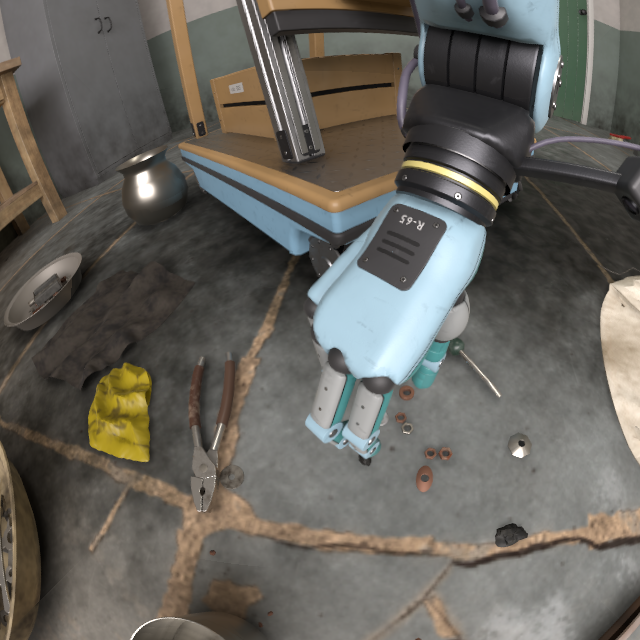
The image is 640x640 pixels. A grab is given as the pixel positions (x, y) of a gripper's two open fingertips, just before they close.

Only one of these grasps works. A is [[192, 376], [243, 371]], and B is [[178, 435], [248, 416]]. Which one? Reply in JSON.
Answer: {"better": "B", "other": "off_balance"}

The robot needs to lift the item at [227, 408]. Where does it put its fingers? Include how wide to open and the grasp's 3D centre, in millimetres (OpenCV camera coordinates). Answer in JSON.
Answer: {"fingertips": [[182, 428], [239, 425]], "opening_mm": 71, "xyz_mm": [-123, 120, 327]}

